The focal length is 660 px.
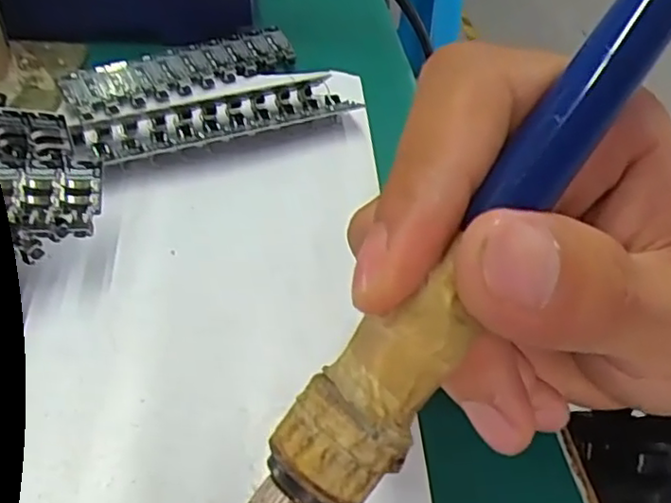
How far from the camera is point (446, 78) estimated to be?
0.408 ft

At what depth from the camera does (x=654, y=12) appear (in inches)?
4.97

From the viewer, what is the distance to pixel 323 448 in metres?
0.113

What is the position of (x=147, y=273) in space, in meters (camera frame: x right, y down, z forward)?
(-0.062, 0.007, 0.216)

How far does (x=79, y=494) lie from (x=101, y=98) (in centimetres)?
17.5

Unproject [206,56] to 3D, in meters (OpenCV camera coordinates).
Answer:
(-0.060, -0.091, 0.305)

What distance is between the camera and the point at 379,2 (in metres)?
0.344

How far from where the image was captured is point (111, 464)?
16.7 centimetres

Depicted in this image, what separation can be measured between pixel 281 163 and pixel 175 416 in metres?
0.118

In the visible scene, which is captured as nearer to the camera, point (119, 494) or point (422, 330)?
point (422, 330)

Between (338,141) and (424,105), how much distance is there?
0.491 feet

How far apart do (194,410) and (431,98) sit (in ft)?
0.354

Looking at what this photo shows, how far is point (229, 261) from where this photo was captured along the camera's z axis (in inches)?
8.86

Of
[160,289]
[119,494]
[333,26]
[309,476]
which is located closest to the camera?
[309,476]

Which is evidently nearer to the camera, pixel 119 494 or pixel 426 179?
pixel 426 179

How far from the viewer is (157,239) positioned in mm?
227

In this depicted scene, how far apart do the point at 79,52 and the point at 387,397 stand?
0.263 meters

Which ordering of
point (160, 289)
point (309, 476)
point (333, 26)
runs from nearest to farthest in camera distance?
point (309, 476) < point (160, 289) < point (333, 26)

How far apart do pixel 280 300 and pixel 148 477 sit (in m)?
0.070

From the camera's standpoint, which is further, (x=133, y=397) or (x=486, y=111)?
(x=133, y=397)

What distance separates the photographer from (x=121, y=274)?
0.698 feet

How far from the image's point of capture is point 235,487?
0.538ft

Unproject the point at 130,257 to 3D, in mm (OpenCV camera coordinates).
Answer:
(-68, 2, 219)
